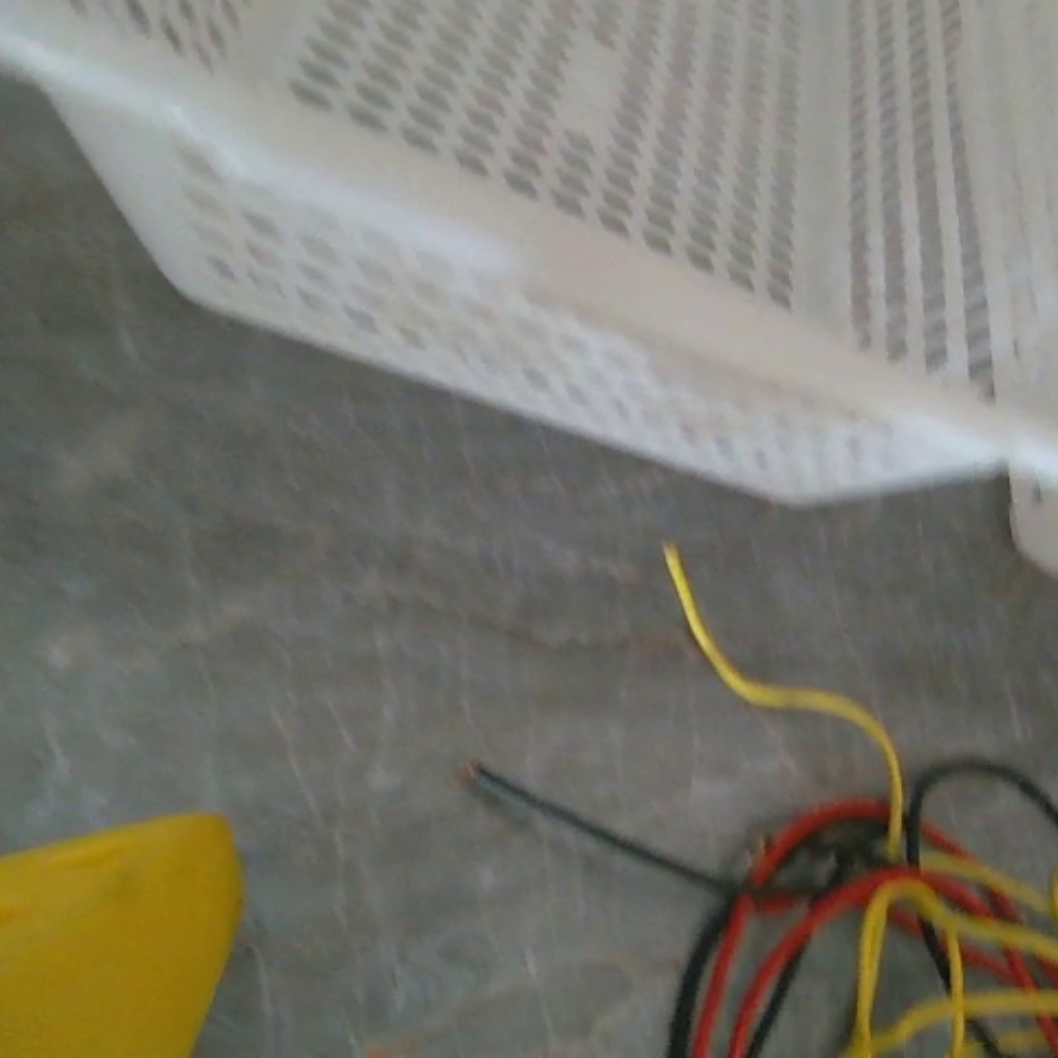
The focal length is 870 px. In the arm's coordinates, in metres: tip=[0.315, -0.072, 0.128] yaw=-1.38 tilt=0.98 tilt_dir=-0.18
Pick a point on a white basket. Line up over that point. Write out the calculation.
White basket: at (801, 252)
Going straight down, the gripper lands at: (411, 895)
Gap right in the image ≈ 0.114 m
Gap up in the image ≈ 0.216 m
Image right, in the arm's axes = (cos(yaw), sin(yaw)) = (cos(-1.38), sin(-1.38)) = (0.190, -0.982)
Image up, in the arm's axes = (-sin(yaw), cos(yaw)) = (0.982, 0.190)
Move = gap right × image right + gap up × image up = 0.114 × (0.190, -0.982) + 0.216 × (0.982, 0.190) = (0.234, -0.071) m
Goal = tip + move = (0.315, -0.072) + (0.234, -0.071) = (0.549, -0.143) m
Length of the move = √(0.234² + (-0.071)²) = 0.245 m
Lined up already (within 0.02 m)? 0.245 ≥ 0.02, so no
